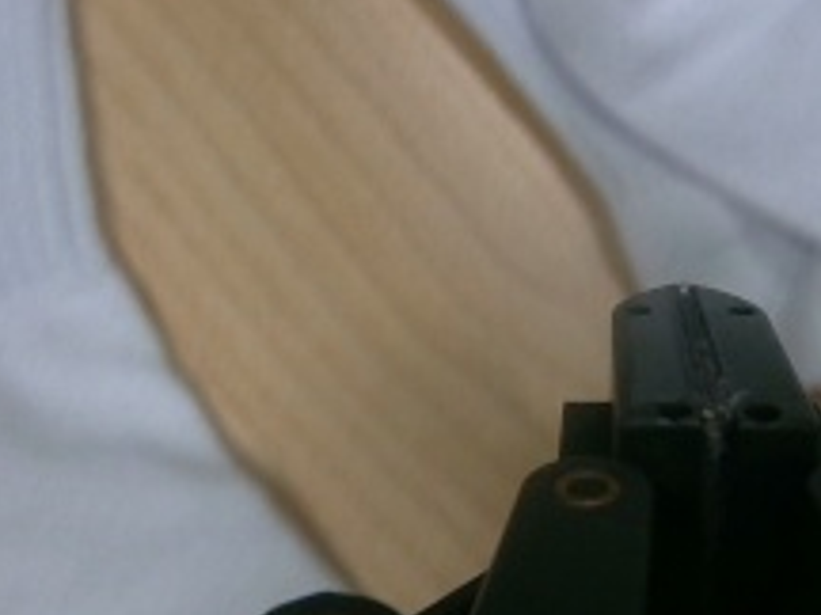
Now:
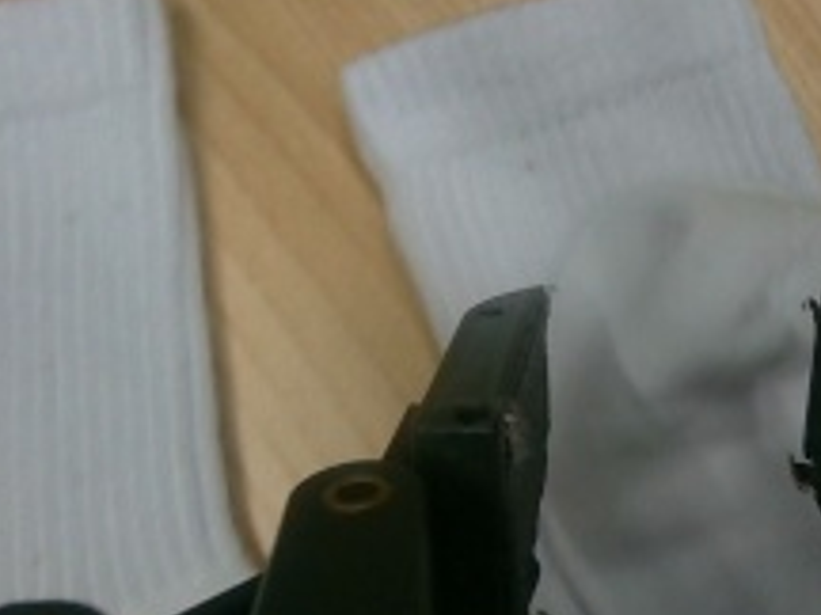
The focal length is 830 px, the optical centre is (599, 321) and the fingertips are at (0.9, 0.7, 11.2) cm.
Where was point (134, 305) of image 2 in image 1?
[0, 41]
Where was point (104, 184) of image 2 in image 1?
out of view
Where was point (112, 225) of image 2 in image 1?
out of view
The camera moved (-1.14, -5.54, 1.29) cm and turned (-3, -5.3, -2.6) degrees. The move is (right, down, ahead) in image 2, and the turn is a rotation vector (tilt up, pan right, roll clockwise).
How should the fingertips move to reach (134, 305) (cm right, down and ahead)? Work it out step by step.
In image 1: (0, 41)
Lens distortion: small
With the camera's turn undone = (0, 41) rotated by (3, 5.3, 2.6) degrees = (113, -15)
Shift in y = -15 - 305 = -320 px
Pixels from centre = -15 - 321 = -336 px
Depth = (focal length * move down - pixels from centre * move ahead) / shift = (830 * (-5.54) - (-336) * 1.29) / (-320) = (-4598.2 - (-433.44)) / (-320) = -4164.76 / (-320) = 13.0 cm
Right of the camera = (x - centre x) * depth / focal length = (134 - 599) * 13.0 / 830 = -7.3 cm
Down from the camera = (y - centre y) * depth / focal length = (305 - 321) * 13.0 / 830 = -0.3 cm
From the fingertips = (right, down, depth) - fingertips = (-7.3, -0.3, 13.0) - (0.9, 0.7, 11.2) = (-8.2, -1.0, 1.8) cm
Between the fingers? no
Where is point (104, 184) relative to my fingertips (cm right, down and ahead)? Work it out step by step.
In image 1: out of view, so can't triangulate
Estimated depth ~ 13.2 cm
Right of the camera = (x - centre x) * depth / focal length = (104 - 599) * 13.2 / 830 = -7.9 cm
Down from the camera = (y - centre y) * depth / focal length = (184 - 321) * 13.2 / 830 = -2.2 cm
From the fingertips = (right, down, depth) - fingertips = (-7.9, -2.2, 13.2) - (0.9, 0.7, 11.2) = (-8.8, -2.9, 2.0) cm
Between the fingers? no
